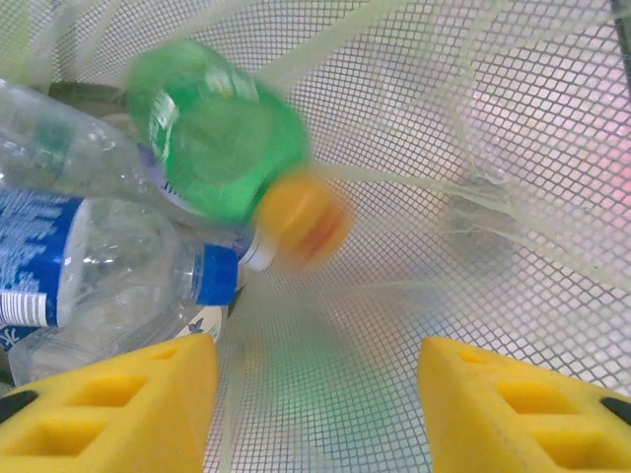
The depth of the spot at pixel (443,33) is 14.6 cm.
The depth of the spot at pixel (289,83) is 20.6 cm.
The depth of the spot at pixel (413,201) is 18.2 cm.
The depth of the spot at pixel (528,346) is 13.3 cm.
